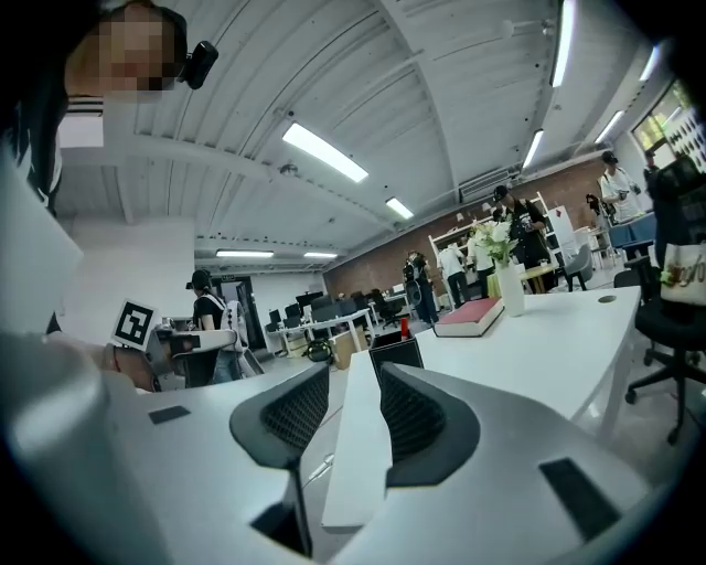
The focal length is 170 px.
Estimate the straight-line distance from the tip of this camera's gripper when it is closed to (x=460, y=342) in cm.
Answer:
47.1

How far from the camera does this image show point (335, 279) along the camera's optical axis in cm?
549.3

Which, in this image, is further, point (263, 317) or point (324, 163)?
point (263, 317)

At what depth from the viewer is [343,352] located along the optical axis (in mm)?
2421

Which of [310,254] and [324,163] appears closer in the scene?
[324,163]

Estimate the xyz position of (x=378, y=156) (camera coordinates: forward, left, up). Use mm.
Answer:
(2151, -378, 1883)

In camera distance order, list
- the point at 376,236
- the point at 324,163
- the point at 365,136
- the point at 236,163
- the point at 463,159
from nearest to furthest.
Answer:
1. the point at 236,163
2. the point at 365,136
3. the point at 324,163
4. the point at 463,159
5. the point at 376,236

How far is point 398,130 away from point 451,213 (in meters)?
3.086

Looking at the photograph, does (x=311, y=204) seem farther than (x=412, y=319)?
No

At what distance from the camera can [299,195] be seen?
253.6 cm

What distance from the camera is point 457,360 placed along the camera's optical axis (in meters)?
0.341

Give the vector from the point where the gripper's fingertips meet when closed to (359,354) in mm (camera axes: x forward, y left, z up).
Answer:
(532, -28, -243)

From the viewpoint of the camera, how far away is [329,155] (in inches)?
59.23

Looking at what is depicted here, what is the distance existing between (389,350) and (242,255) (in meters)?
3.466

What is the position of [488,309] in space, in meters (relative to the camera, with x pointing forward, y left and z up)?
(0.460, -0.444, -0.093)

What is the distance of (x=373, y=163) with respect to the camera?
7.522 ft

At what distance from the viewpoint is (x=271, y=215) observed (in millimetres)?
2781

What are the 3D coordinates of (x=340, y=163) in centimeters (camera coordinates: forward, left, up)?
(167.7, 15.4, 134.5)

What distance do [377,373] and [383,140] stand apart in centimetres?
265.1

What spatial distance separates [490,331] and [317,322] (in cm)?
291.2

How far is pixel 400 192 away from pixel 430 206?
1.348 meters

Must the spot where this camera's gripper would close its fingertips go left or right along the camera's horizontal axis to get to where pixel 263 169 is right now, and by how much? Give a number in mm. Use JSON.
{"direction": "left", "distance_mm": 1109}

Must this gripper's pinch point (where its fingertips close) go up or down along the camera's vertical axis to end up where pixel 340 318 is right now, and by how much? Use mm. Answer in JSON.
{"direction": "down", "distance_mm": 551}

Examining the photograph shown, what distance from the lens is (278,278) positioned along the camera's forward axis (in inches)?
184.27

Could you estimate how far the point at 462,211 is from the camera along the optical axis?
3761mm

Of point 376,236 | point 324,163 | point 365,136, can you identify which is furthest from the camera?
point 376,236

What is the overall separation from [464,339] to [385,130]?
248.0 cm
